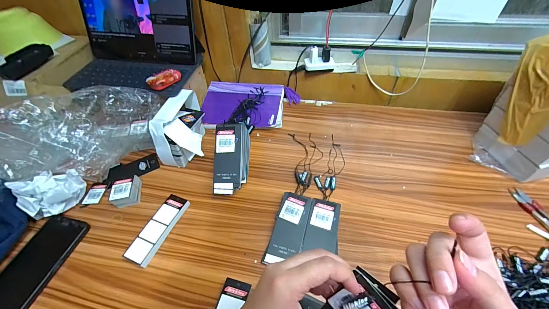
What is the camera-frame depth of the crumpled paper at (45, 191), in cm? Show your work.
Edge pixels: (16, 203), (86, 184)
Actual size across the line of sight ≈ 12.8 cm
Size in pixels = √((86 − 16)² + (203 − 184)²) = 73 px
Focal length ≈ 240 px
Distance = focal length × actual size ÷ size in pixels = 240 × 12.8 ÷ 73 = 42.1 cm
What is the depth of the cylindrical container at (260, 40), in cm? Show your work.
Edge pixels: (257, 23), (262, 67)
Actual size across the line of sight ≈ 10.8 cm
Size in pixels = √((262 − 257)² + (67 − 23)²) = 44 px
Distance = focal length × actual size ÷ size in pixels = 240 × 10.8 ÷ 44 = 58.9 cm
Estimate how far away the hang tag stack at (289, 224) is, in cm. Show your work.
Edge pixels: (290, 192), (266, 264)
Actual size across the line of sight ≈ 12.6 cm
Size in pixels = √((290 − 266)² + (264 − 192)²) = 76 px
Distance = focal length × actual size ÷ size in pixels = 240 × 12.6 ÷ 76 = 39.8 cm
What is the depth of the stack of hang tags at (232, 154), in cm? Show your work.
Edge pixels: (234, 123), (230, 195)
Actual size across the line of sight ≈ 13.8 cm
Size in pixels = √((234 − 230)² + (195 − 123)²) = 72 px
Distance = focal length × actual size ÷ size in pixels = 240 × 13.8 ÷ 72 = 46.0 cm
